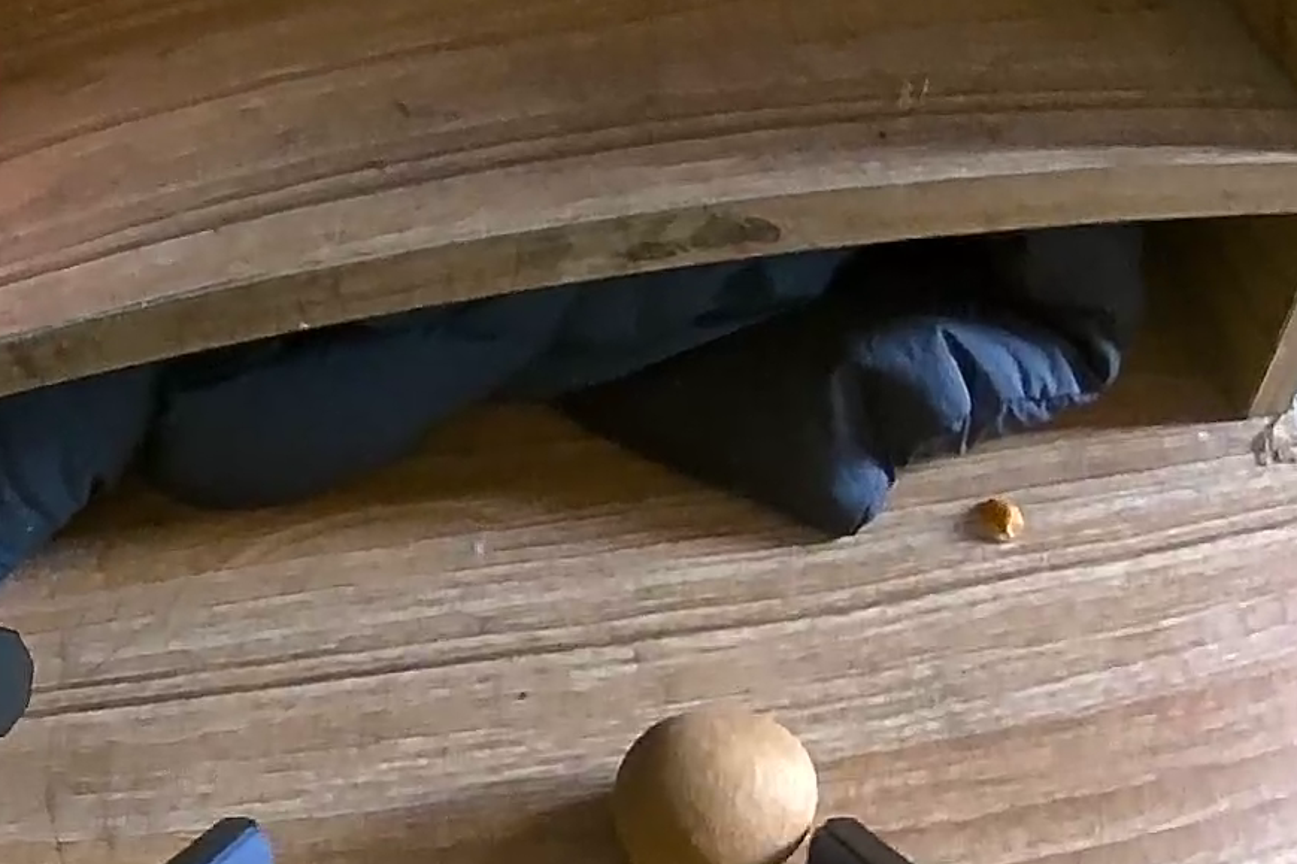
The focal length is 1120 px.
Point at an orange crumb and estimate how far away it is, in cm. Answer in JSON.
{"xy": [996, 518], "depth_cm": 18.6}
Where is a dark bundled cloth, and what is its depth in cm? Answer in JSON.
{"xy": [899, 397], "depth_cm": 17.6}
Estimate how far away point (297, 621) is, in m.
0.198
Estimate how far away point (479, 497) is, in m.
0.207
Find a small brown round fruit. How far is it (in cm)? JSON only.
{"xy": [714, 800], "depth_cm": 14.5}
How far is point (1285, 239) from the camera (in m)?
0.161
